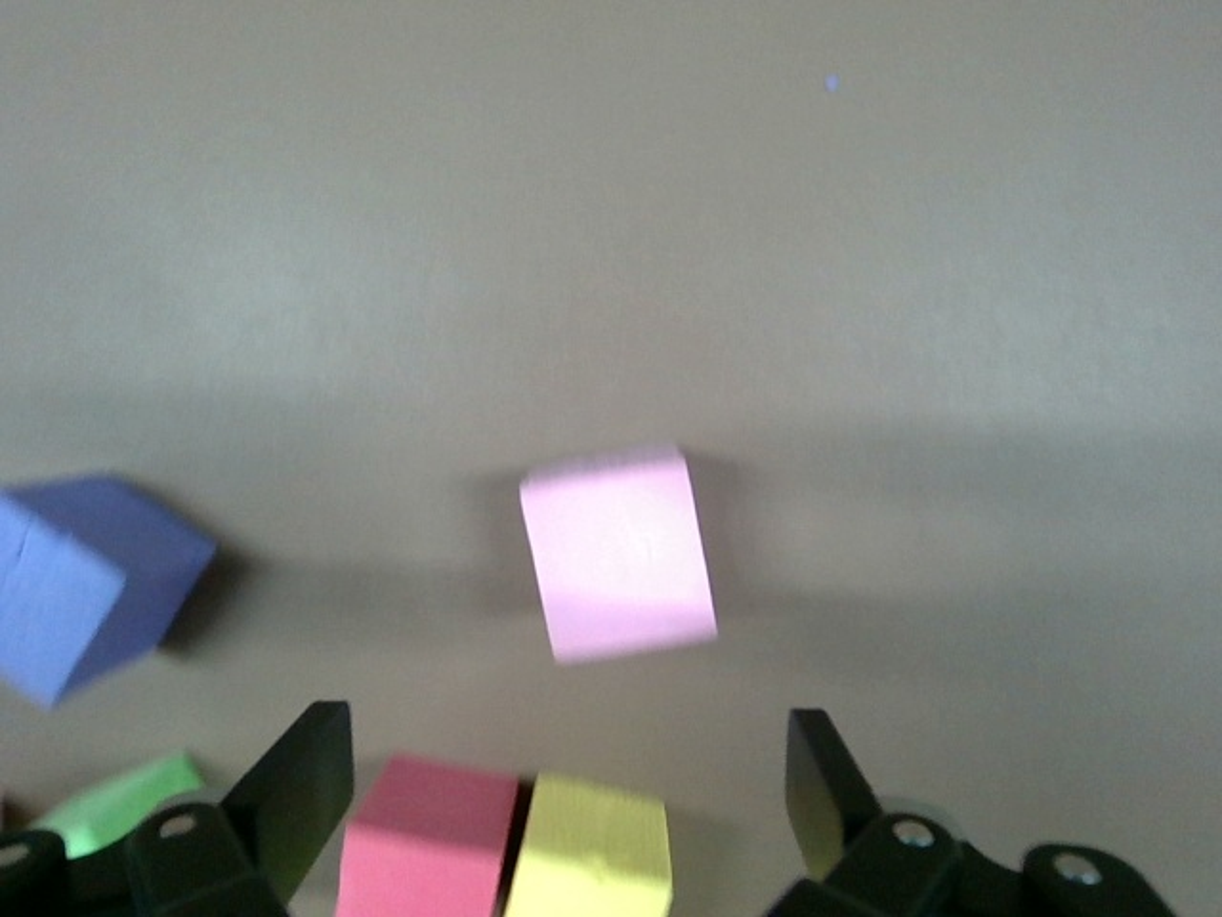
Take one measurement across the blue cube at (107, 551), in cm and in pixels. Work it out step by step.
Actual size ≈ 8.0 cm
Opposite edges: (107, 476), (107, 671)
Apparent size = 671 - 476 = 195 px
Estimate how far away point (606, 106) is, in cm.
29.9
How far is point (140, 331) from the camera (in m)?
0.31
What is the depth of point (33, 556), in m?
0.26
